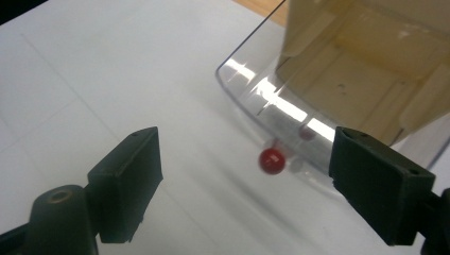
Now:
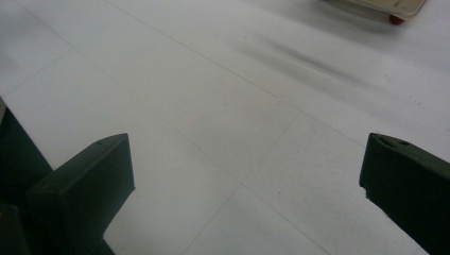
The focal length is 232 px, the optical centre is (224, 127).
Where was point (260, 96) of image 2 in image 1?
[199, 237]
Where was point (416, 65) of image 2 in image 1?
[355, 215]
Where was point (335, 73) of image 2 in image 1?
[277, 217]
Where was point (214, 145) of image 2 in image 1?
out of view
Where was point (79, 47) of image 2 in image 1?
[23, 139]
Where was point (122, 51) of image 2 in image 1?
[68, 153]
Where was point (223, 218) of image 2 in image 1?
out of view
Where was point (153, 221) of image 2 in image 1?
out of view
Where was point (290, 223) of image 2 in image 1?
out of view
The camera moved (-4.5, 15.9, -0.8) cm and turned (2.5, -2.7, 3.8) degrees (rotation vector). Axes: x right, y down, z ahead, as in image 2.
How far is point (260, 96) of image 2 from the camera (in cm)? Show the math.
Same point in image 1: (199, 237)
Lens distortion: small
Corrected for the turn = (199, 237) rotated by (-2.5, 2.7, -3.8) degrees = (217, 250)
Parallax in y = 250 - 96 = 154 px
Pixels from centre = 250 - 127 = 123 px
Depth = (focal length · move down - pixels from centre · move ahead) / parallax = (232 · 15.9 - 123 · (-0.8)) / 154 = (3688.8 - (-98.4)) / 154 = 3787.2 / 154 = 24.6 cm
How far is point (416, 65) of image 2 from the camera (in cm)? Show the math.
Same point in image 1: (355, 215)
Lens distortion: small
Corrected for the turn = (355, 215) rotated by (-2.5, 2.7, -3.8) degrees = (378, 220)
Parallax in y = 220 - 65 = 155 px
Pixels from centre = 220 - 127 = 93 px
Depth = (focal length · move down - pixels from centre · move ahead) / parallax = (232 · 15.9 - 93 · (-0.8)) / 155 = (3688.8 - (-74.4)) / 155 = 3763.2 / 155 = 24.3 cm
